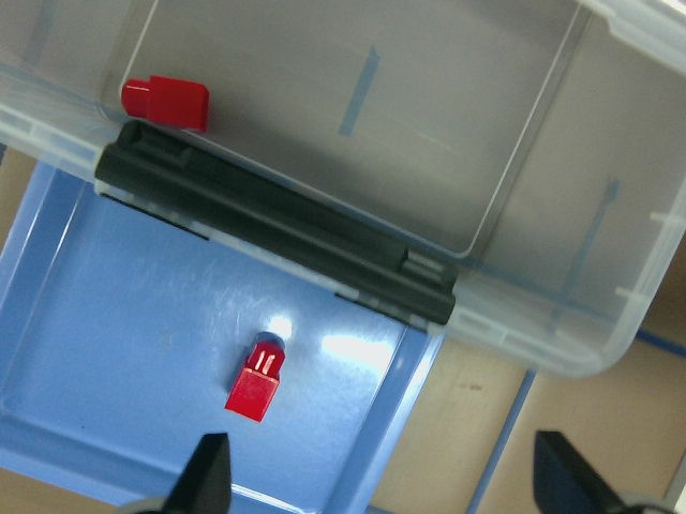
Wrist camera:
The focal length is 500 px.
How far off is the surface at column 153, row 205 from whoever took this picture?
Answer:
23.3 cm
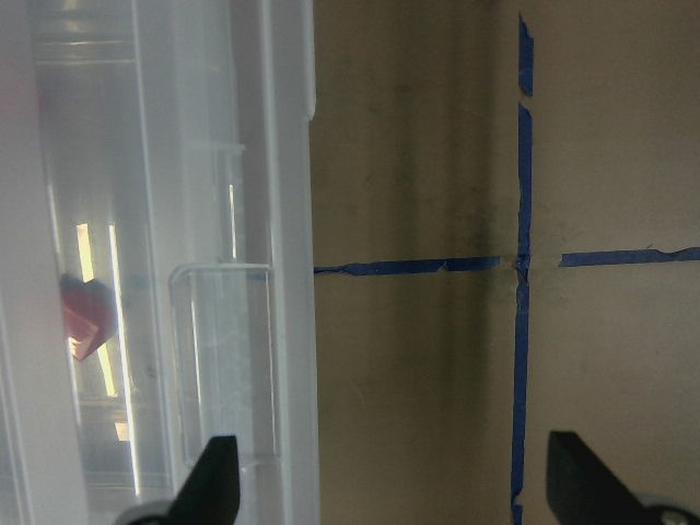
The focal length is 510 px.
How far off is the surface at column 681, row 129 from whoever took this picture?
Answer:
36.1 cm
